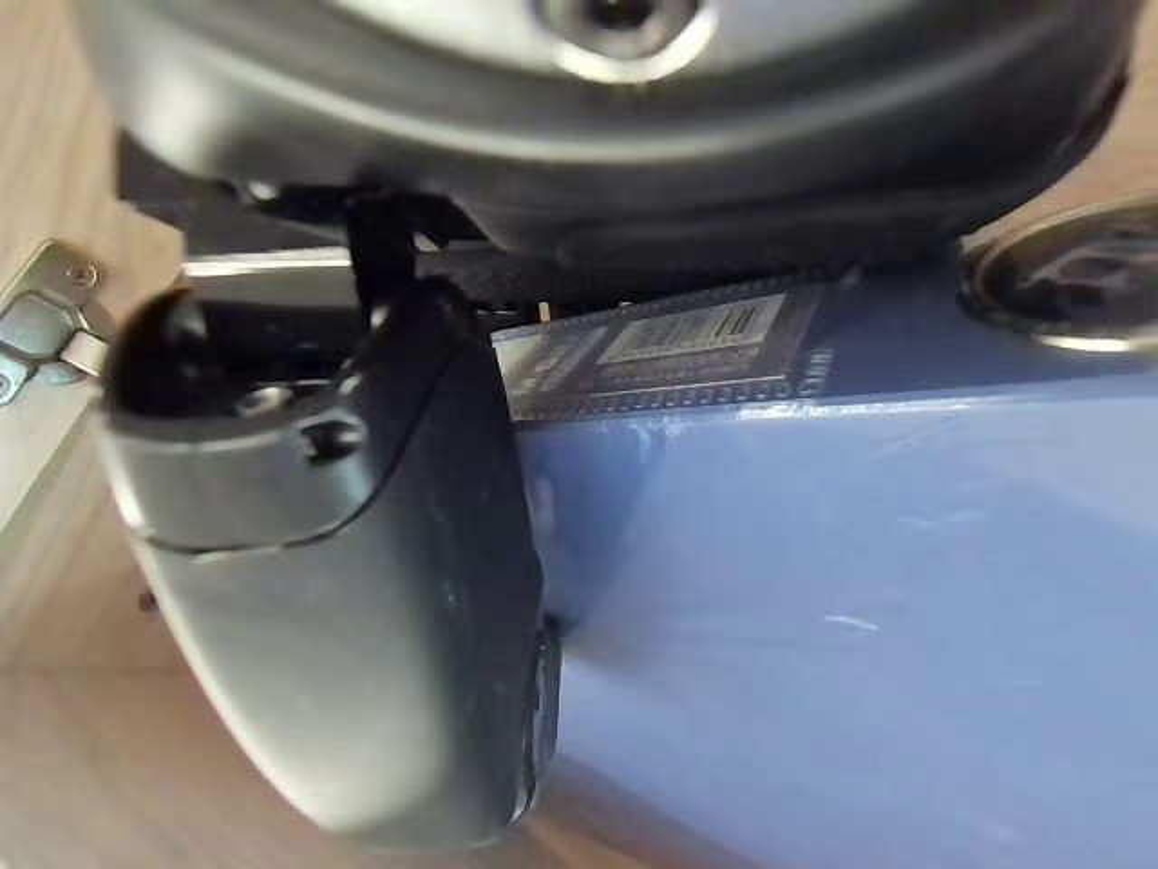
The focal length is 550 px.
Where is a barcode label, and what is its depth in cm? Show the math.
Pixel: (737, 324)
Edges: (608, 346), (775, 318)
Apparent size = sqrt((775 - 608)^2 + (346 - 318)^2) = 169 px
True size: about 2.8 cm
Distance = focal length * true size / apparent size = 550 * 2.8 / 169 = 9.1 cm
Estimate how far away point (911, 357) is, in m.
0.064
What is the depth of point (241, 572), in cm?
5.6
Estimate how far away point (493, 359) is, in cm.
7.4
